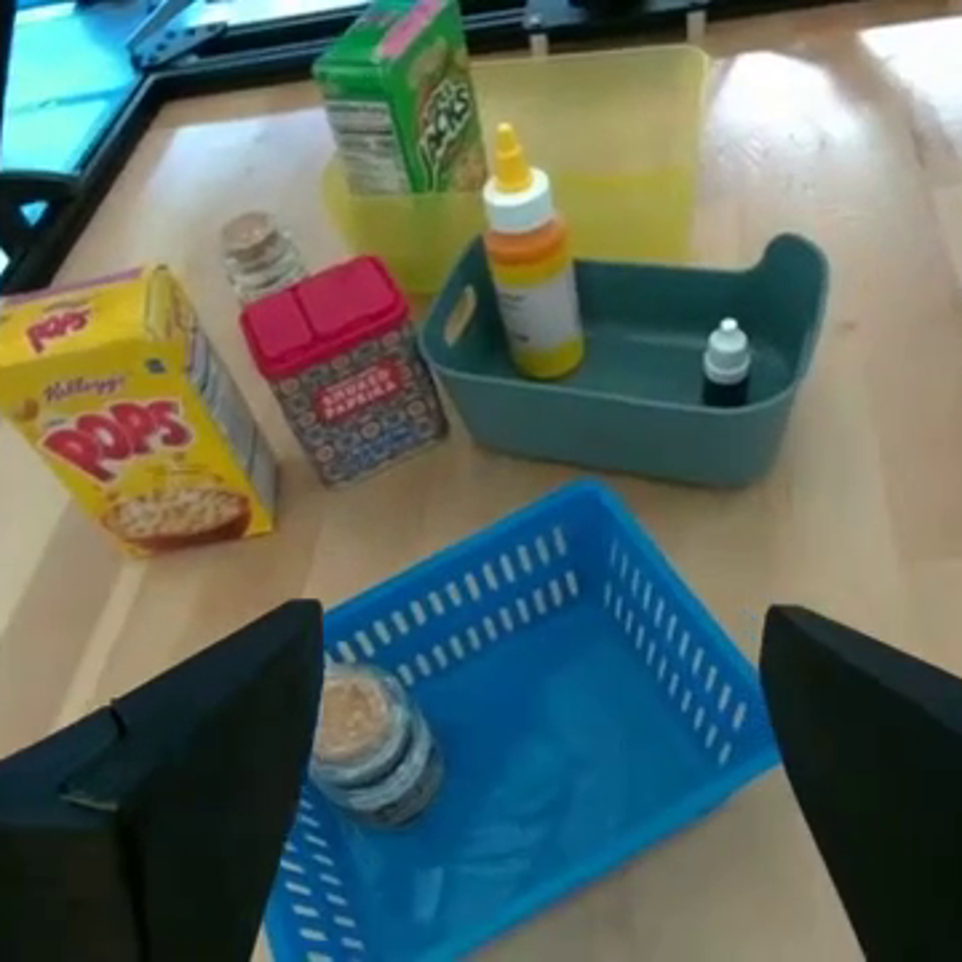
Going sideways, which direction moves the gripper away from the red tin at x=340, y=370: right or left? right
Toward which side edge of the image should the small jar at x=359, y=741 be moved to line up with the gripper? right
Does moving the gripper forward 10 cm result in the fingertips passing the red tin at x=340, y=370? Answer yes or no. no
